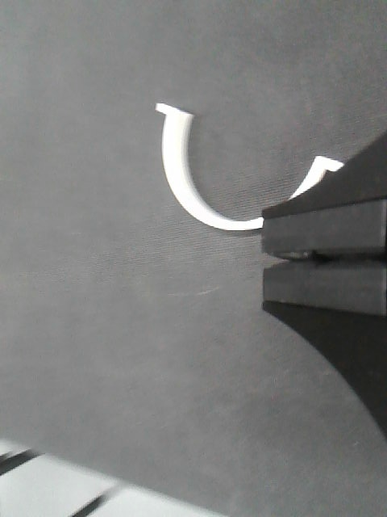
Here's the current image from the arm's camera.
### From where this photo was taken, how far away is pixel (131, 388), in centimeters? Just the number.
47.3

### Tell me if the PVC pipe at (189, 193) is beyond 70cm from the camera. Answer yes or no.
No.

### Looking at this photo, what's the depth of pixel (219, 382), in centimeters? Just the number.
40.2

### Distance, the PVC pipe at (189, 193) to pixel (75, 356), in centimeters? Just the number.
27.1

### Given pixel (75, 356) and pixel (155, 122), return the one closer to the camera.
pixel (155, 122)

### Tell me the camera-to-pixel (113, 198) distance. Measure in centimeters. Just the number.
46.7

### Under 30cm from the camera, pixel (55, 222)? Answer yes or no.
No.

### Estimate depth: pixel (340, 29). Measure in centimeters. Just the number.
31.6

